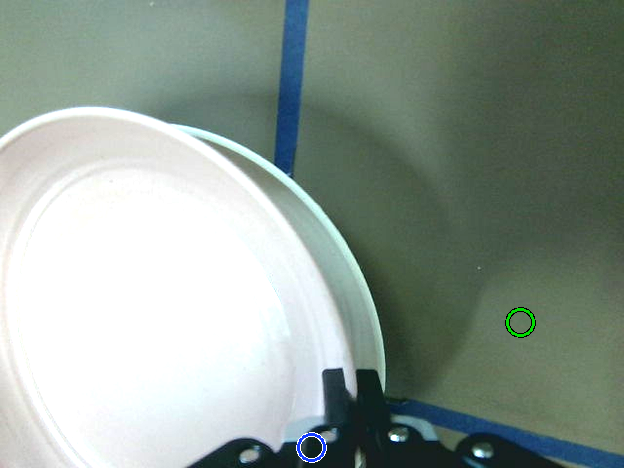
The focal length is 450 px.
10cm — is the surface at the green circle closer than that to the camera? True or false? False
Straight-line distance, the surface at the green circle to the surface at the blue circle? 11.5cm
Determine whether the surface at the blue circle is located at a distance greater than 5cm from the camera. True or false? True
